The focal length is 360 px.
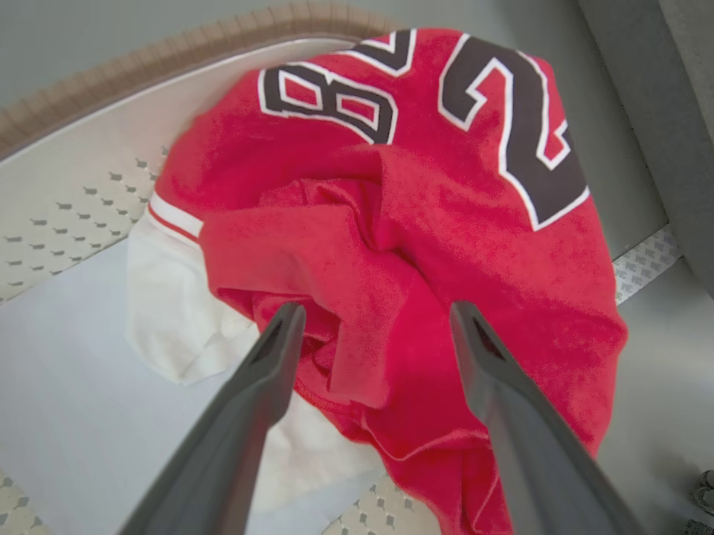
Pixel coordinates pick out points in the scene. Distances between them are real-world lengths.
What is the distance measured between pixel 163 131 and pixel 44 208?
0.196ft

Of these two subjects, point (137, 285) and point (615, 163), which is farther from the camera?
point (615, 163)

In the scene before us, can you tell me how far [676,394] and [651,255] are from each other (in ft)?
0.492

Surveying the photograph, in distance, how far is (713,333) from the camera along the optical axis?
14.59 inches

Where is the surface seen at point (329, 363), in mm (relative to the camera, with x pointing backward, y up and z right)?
(-153, -41, -12)

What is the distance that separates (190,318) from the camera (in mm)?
211

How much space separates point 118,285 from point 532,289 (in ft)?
0.713

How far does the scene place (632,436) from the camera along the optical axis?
33.9 centimetres

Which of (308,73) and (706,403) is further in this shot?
(706,403)

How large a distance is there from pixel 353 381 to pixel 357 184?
8.1cm

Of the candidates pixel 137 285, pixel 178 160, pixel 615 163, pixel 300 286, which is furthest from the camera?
pixel 615 163

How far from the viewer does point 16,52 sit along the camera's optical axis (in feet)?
0.827

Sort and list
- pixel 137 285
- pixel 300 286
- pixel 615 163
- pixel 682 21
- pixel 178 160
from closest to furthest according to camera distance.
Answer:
pixel 300 286, pixel 178 160, pixel 137 285, pixel 682 21, pixel 615 163

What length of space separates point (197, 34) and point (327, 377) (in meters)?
0.139

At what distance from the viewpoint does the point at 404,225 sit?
13.5 centimetres

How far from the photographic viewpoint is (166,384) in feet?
0.688

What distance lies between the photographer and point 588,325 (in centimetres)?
14.6

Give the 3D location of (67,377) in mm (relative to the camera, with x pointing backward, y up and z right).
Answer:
(-195, -61, -159)

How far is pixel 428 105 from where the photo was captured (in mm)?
150

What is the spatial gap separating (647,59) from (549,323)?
0.274 m

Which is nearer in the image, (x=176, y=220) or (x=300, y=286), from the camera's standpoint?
(x=300, y=286)

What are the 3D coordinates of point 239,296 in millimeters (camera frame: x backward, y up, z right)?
(-147, -12, -47)

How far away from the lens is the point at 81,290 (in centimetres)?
20.3
